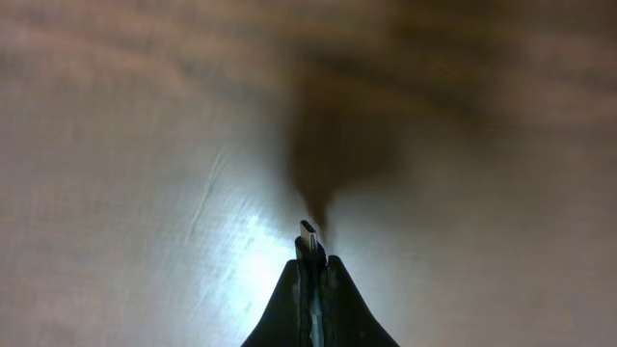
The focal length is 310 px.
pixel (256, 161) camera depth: 12.0 cm
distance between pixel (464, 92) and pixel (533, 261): 7.2 cm
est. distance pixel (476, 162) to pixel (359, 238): 5.3 cm
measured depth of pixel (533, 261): 12.1 cm
